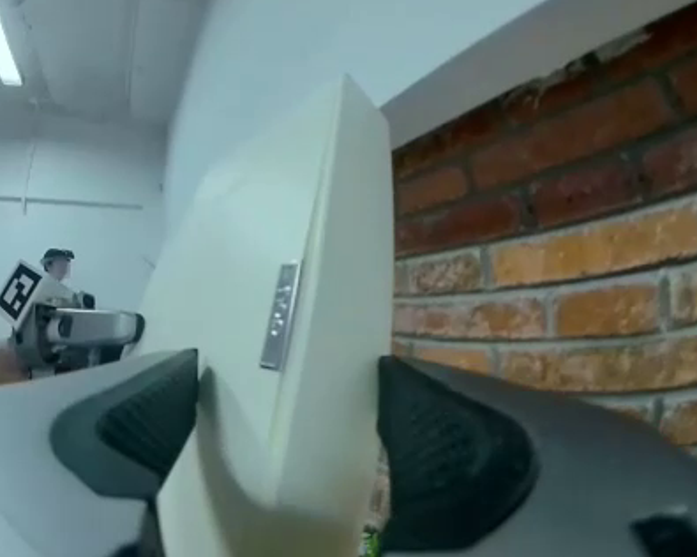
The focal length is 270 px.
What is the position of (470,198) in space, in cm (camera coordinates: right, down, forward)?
(15.8, -9.5, 32.5)

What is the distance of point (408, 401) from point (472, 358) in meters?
0.30

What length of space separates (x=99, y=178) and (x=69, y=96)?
0.97 meters

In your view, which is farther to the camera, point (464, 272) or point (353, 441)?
point (464, 272)

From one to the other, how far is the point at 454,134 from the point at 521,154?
0.306 ft

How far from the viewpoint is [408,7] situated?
0.19m

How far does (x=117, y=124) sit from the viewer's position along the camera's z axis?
5.987 ft

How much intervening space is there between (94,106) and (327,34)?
3167 mm

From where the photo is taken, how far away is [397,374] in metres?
0.09

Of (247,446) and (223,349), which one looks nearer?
(247,446)

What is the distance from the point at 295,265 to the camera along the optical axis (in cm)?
9.4

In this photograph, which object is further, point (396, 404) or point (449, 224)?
point (449, 224)

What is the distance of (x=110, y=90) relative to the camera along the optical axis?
1447 mm

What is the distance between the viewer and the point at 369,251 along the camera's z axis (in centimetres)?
11.0

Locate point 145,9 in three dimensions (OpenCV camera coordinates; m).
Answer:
(-1.297, -1.804, 0.864)

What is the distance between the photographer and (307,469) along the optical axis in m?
0.07

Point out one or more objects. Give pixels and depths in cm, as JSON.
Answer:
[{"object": "thin grey tag", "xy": [281, 318], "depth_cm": 8.8}]

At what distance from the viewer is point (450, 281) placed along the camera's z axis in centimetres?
35.8
